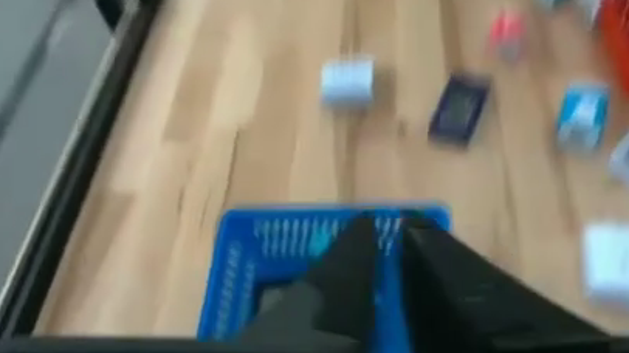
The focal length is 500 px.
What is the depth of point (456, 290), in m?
0.070
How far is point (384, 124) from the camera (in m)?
0.442
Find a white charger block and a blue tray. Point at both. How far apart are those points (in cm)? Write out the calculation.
White charger block: pixel (618, 248), depth ≈ 32.1 cm
Blue tray: pixel (273, 239), depth ≈ 35.5 cm
Offset in the image plane ≈ 22.7 cm
Depth offset = 35.5 - 32.1 = 3.4 cm
Straight-line distance = sqrt(offset in the image plane^2 + depth offset^2) = sqrt(22.7^2 + 3.4^2) = 23.0 cm
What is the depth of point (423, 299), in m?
0.082
